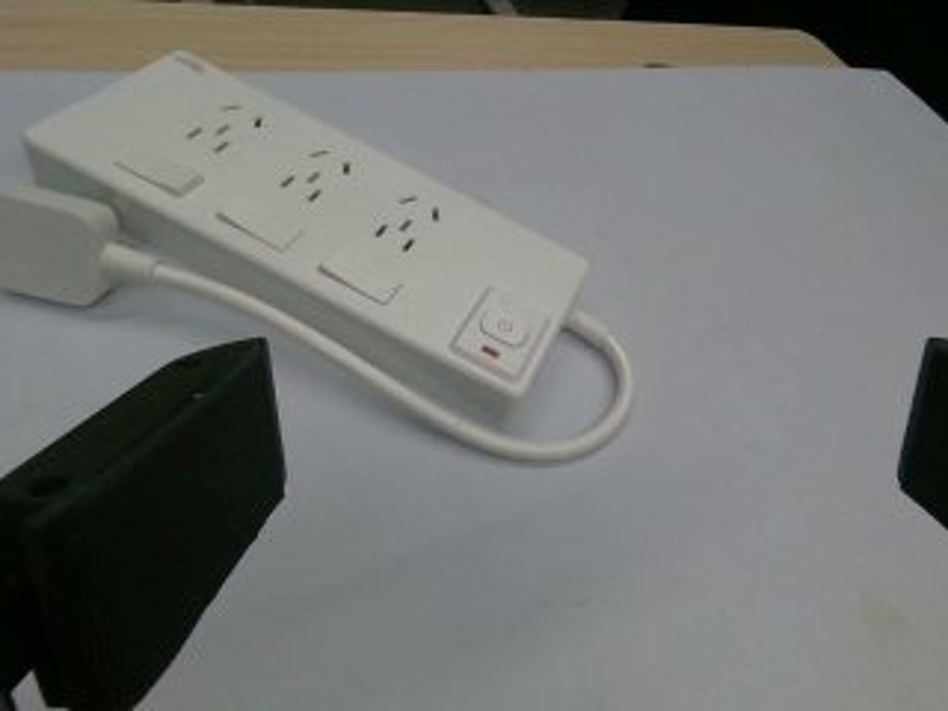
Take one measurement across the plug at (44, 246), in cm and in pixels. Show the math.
Actual size ≈ 3.8 cm
Endpoints: (34, 298), (55, 193)
Size in the image = √((55 − 34)² + (298 − 193)²) = 107 px
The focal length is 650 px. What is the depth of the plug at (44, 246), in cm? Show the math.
Depth = focal length × actual size / size in the image = 650 × 3.8 / 107 = 23.1 cm
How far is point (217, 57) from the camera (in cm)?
36.5
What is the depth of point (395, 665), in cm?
19.5
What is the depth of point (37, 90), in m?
0.284
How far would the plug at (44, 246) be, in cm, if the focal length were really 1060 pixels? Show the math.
Depth = focal length × actual size / size in the image = 1060 × 3.8 / 107 = 37.6 cm
